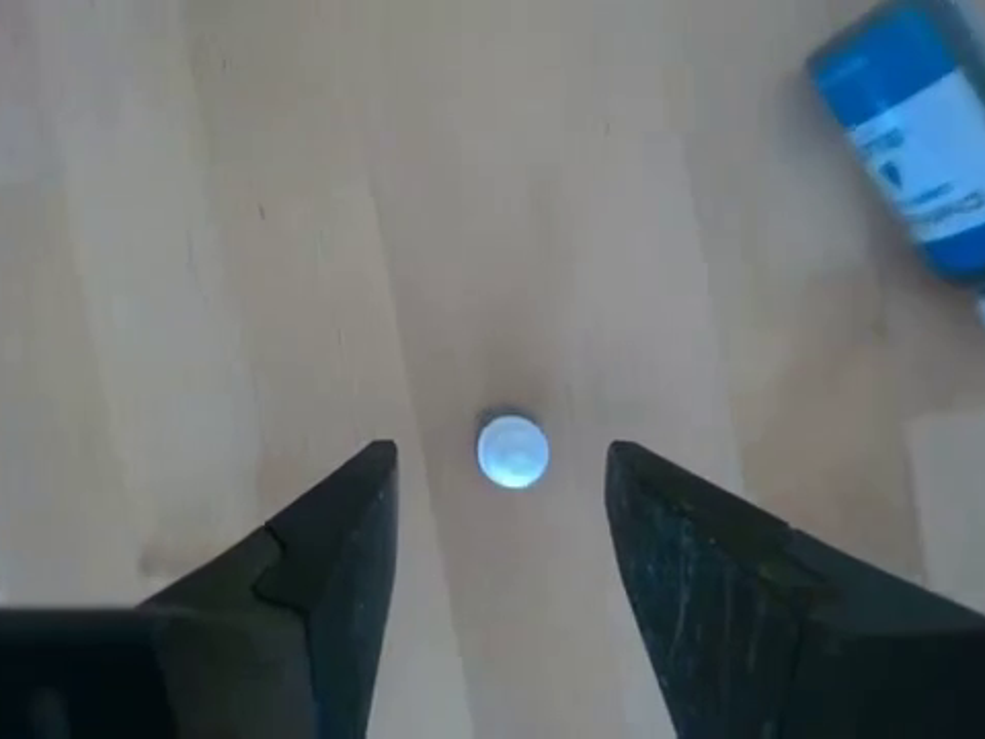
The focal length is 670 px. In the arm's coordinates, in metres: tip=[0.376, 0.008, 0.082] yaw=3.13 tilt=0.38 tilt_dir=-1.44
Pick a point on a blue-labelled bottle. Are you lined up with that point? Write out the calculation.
Blue-labelled bottle: pixel (951, 154)
Spot straight below the gripper: (481, 447)
Error right in the image ≈ 0.115 m
Error up in the image ≈ 0.072 m
Image right, in the arm's axes = (cos(yaw), sin(yaw)) = (cos(3.13), sin(3.13)) = (-1.000, 0.012)
Image up, in the arm's axes = (-sin(yaw), cos(yaw)) = (-0.012, -1.000)
Move = error right × image right + error up × image up = 0.115 × (-1.000, 0.012) + 0.072 × (-0.012, -1.000) = (-0.116, -0.071) m
Target = tip + move = (0.376, 0.008) + (-0.116, -0.071) = (0.260, -0.063) m
Distance to move = √((-0.116)² + (-0.071)²) = 0.136 m
Lined up (within 0.02 m)? 0.136 ≥ 0.02, so no
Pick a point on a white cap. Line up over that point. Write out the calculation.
White cap: pixel (509, 450)
Spot straight below the gripper: (481, 447)
Error right in the image ≈ 0.007 m
Error up in the image ≈ -0.001 m
Image right, in the arm's axes = (cos(yaw), sin(yaw)) = (cos(3.13), sin(3.13)) = (-1.000, 0.012)
Image up, in the arm's axes = (-sin(yaw), cos(yaw)) = (-0.012, -1.000)
Move = error right × image right + error up × image up = 0.007 × (-1.000, 0.012) + (-0.001) × (-0.012, -1.000) = (-0.007, 0.001) m
Target = tip + move = (0.376, 0.008) + (-0.007, 0.001) = (0.369, 0.009) m
Distance to move = √((-0.007)² + 0.001²) = 0.007 m
Lined up before the move (within 0.02 m)? 0.007 < 0.02, so yes
